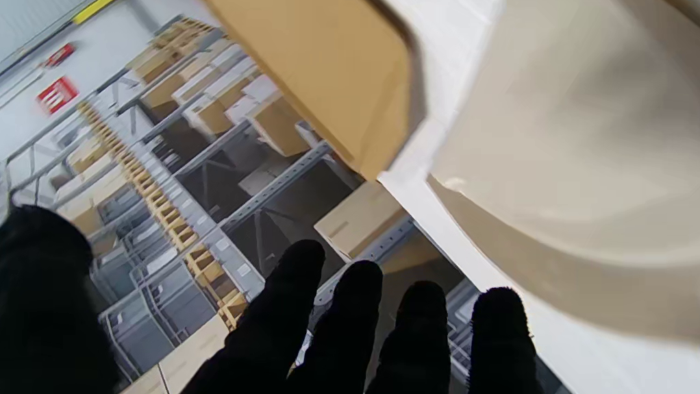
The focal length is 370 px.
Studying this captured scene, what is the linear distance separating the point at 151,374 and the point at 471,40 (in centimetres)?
56.5

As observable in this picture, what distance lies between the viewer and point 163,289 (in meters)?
0.58

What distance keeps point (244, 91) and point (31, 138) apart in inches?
17.56

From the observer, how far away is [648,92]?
0.17m

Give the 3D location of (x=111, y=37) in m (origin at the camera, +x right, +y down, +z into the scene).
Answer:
(-0.525, -0.352, 0.812)

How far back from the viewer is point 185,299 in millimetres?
568

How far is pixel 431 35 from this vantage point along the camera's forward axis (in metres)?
0.27

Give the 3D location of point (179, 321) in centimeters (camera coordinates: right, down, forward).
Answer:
(-25.1, 18.3, 54.7)

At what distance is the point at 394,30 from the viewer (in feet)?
0.95

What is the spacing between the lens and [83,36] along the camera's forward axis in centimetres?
82.1

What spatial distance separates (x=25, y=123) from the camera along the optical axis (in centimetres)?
76.2

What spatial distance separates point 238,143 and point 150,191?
177mm

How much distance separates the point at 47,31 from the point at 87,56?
0.391ft

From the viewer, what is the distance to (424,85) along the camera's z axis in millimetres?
315

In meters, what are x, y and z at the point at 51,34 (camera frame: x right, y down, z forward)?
(-0.664, -0.361, 0.814)

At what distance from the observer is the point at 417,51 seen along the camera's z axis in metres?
0.29
